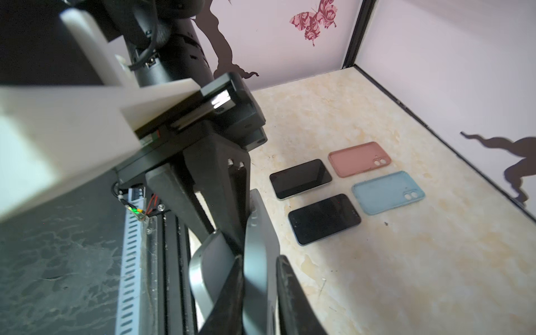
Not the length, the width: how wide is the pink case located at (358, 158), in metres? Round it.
0.08 m
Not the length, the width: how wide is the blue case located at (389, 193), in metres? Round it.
0.08 m
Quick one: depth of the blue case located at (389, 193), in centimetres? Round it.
44 cm
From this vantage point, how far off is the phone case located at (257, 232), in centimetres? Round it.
10 cm
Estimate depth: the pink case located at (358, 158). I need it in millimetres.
499 mm
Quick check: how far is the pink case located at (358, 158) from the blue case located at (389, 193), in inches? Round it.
4 in
